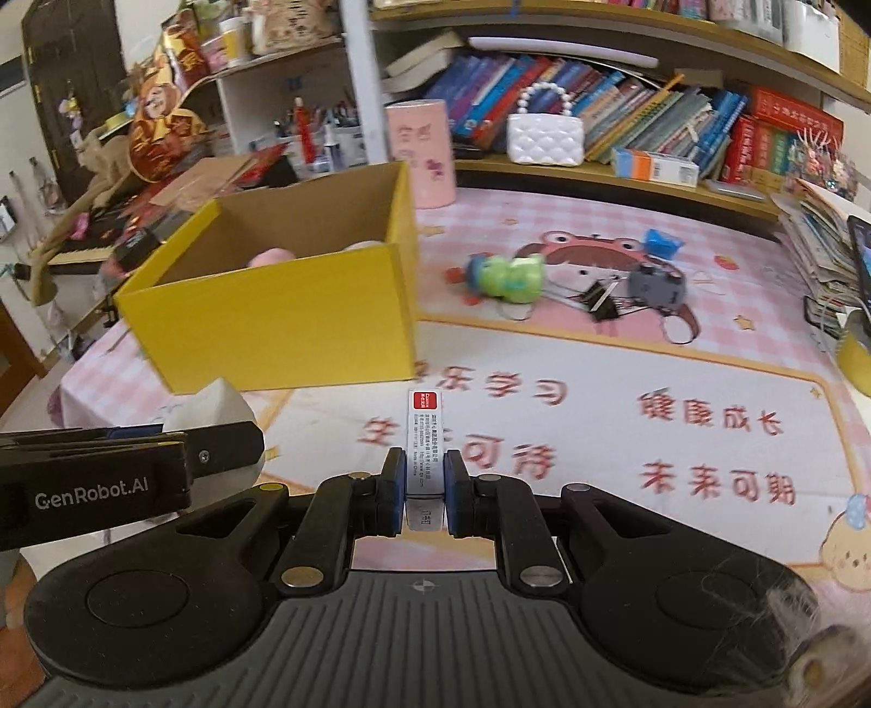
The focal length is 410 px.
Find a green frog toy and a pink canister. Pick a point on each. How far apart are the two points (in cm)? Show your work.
Green frog toy: pixel (509, 278), depth ≈ 36.3 cm
Pink canister: pixel (422, 152), depth ≈ 52.4 cm
Offset across the image ≈ 23.4 cm
Depth offset = 52.4 − 36.3 = 16.1 cm
Distance = √(offset across the image² + depth offset²) = √(23.4² + 16.1²) = 28.4 cm
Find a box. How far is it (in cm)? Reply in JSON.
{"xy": [283, 327], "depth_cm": 28.2}
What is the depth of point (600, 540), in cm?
6.3
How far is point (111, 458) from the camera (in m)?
0.079
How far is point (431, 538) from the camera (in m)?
0.224
